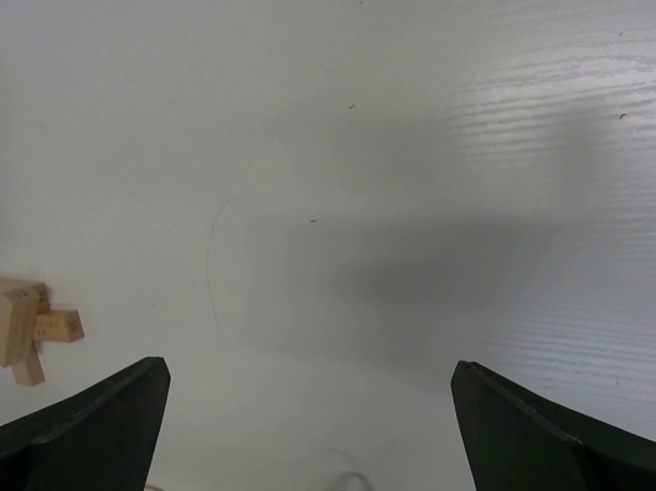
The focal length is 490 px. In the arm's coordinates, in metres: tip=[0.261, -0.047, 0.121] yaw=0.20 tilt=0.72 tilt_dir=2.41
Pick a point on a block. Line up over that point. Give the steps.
Block: at (56, 325)
Spot straight below the gripper: (422, 277)
Offset right in the picture ≈ -0.304 m
Offset up in the picture ≈ -0.073 m
Picture right, in the arm's axes = (cos(yaw), sin(yaw)) = (cos(0.20), sin(0.20)) = (0.980, 0.199)
Picture up, in the arm's axes = (-sin(yaw), cos(yaw)) = (-0.199, 0.980)
Move = offset right × picture right + offset up × picture up = -0.304 × (0.980, 0.199) + (-0.073) × (-0.199, 0.980) = (-0.283, -0.132) m
Target = tip + move = (0.261, -0.047) + (-0.283, -0.132) = (-0.022, -0.179) m
Length of the move = √((-0.283)² + (-0.132)²) = 0.312 m
Lined up before moving (within 0.02 m)? 0.312 ≥ 0.02, so no
